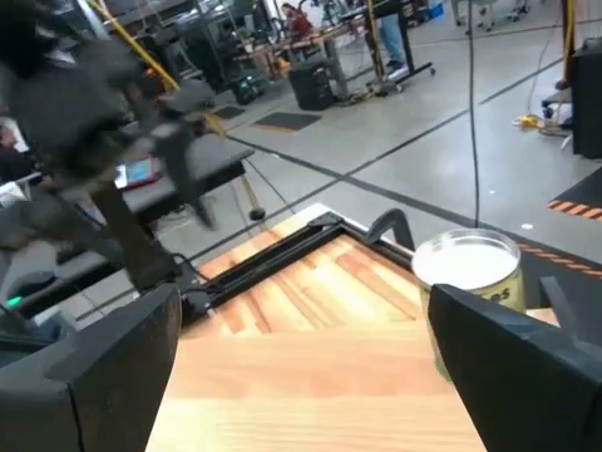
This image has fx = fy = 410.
| estimated 3D distance, pixel (534, 265) to pixel (290, 57) | 4.31 m |
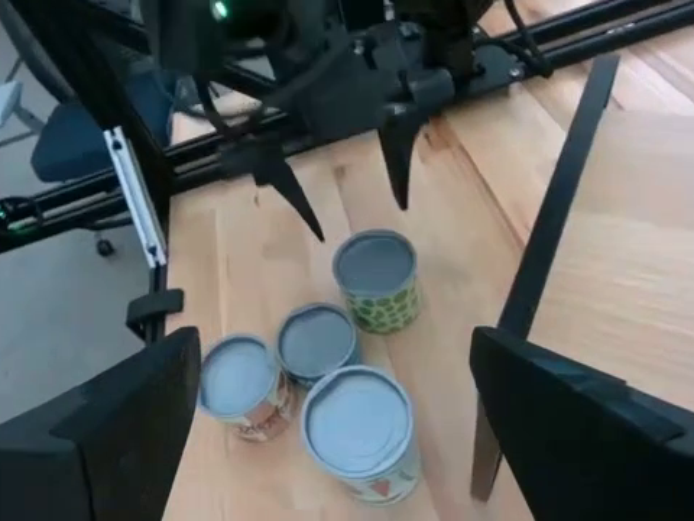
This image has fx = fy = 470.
| estimated 3D distance, pixel (457, 336) to pixel (581, 460) | 0.31 m |
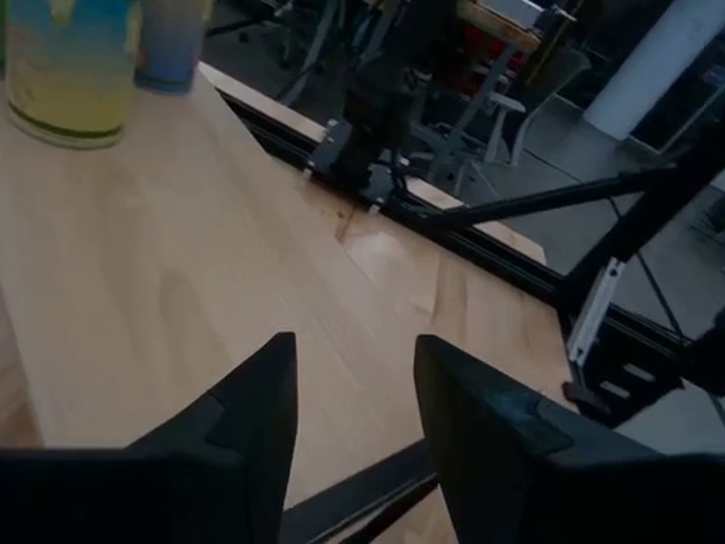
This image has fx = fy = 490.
| estimated 3D distance, pixel (311, 43) to pixel (475, 475) | 3.79 m |
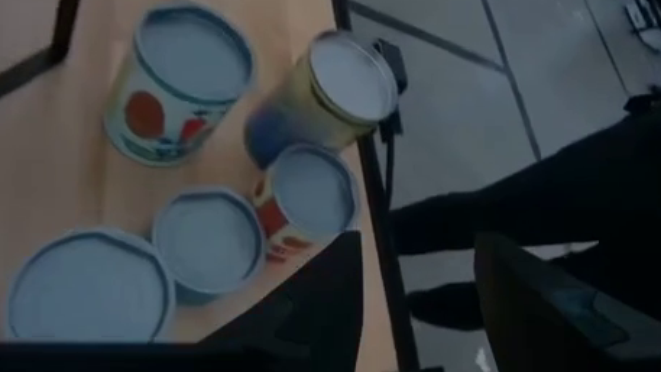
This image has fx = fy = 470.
| estimated 3D distance, pixel (279, 16) to pixel (259, 5) | 0.02 m |
